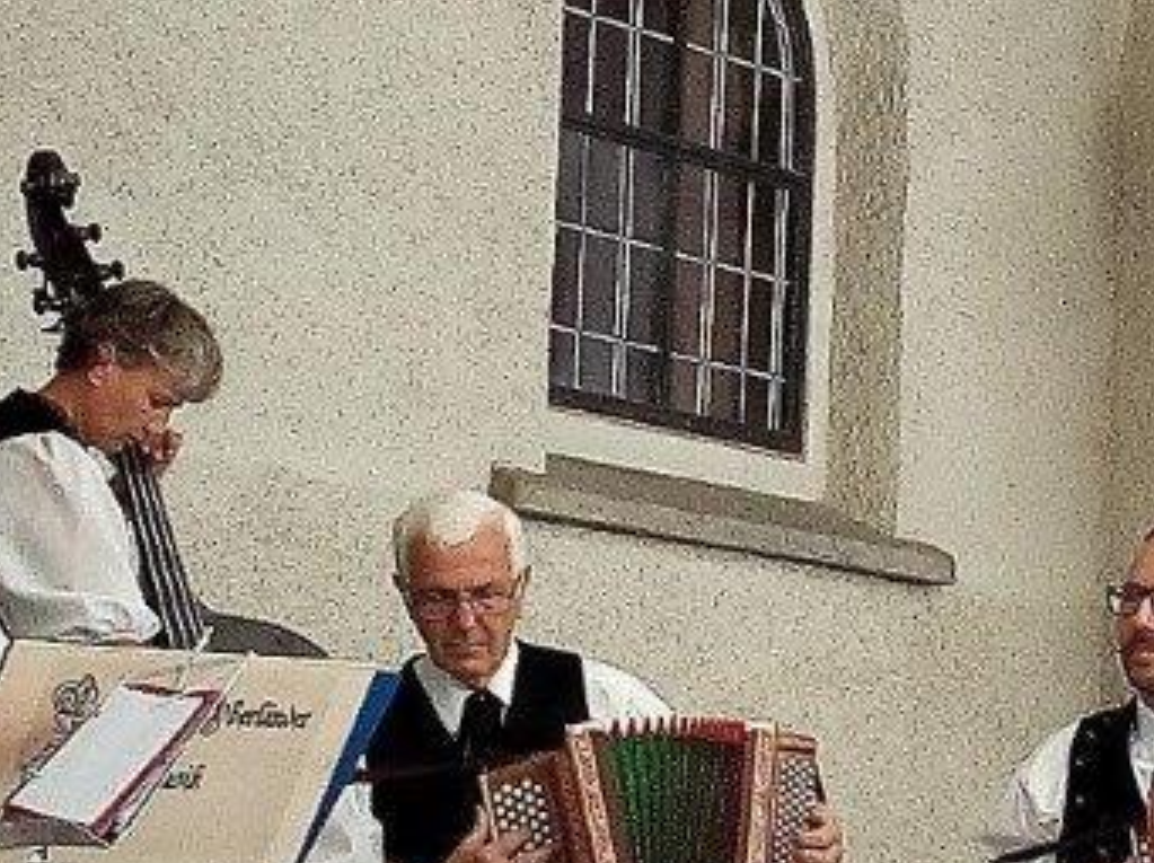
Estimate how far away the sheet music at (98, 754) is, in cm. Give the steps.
Edge pixels: (3, 817), (218, 693)
Actual size ≈ 27.3 cm
Size in the image = sqrt((218 - 3)^2 + (817 - 693)^2) = 248 px
Focal length ≈ 3630 px
Depth = focal length * actual size / size in the image = 3630 * 27.3 / 248 = 399.6 cm
